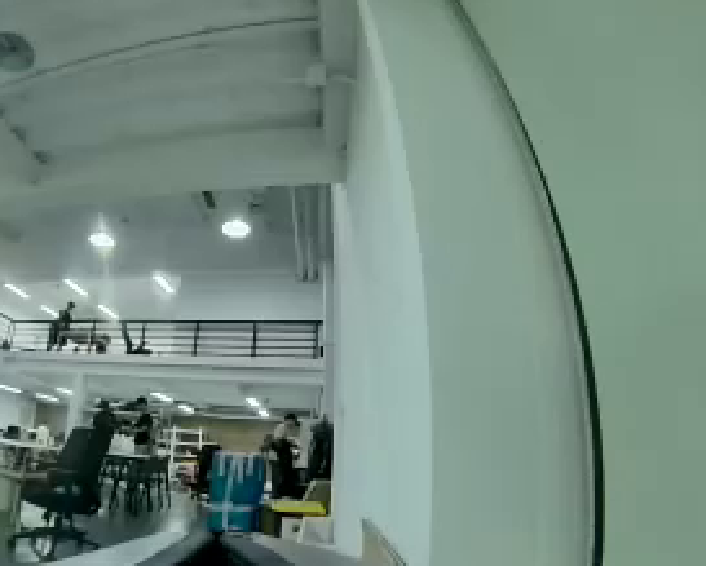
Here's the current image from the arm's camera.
From the viewpoint of this photo, the point at (x=528, y=295) is 2 feet away.
When the point at (x=296, y=107) and the point at (x=340, y=14) are compared by distance to the camera, the closer is the point at (x=340, y=14).
From the viewpoint of this photo, the point at (x=319, y=50) is 6 feet away.
The point at (x=11, y=89) is at a depth of 5 feet.
The point at (x=68, y=78) has a depth from the camera of 5 feet.
